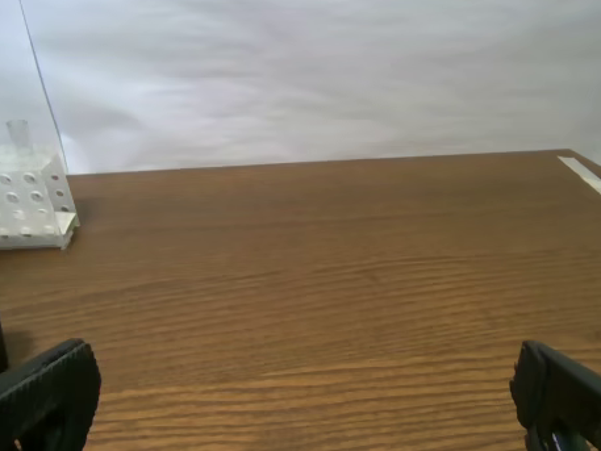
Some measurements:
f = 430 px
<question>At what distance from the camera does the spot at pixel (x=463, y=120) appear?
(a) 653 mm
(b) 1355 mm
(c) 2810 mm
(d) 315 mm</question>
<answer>a</answer>
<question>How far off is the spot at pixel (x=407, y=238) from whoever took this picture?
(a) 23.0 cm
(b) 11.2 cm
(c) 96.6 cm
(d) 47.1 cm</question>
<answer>d</answer>
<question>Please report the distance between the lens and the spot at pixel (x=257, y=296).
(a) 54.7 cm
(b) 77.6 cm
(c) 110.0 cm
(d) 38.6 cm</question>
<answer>d</answer>
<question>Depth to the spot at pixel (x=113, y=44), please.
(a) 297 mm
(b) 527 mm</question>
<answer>b</answer>
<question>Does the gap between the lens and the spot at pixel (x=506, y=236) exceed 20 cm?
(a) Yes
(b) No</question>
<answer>a</answer>
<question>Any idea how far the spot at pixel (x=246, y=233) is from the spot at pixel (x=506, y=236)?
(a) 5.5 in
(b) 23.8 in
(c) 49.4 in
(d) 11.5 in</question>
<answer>d</answer>
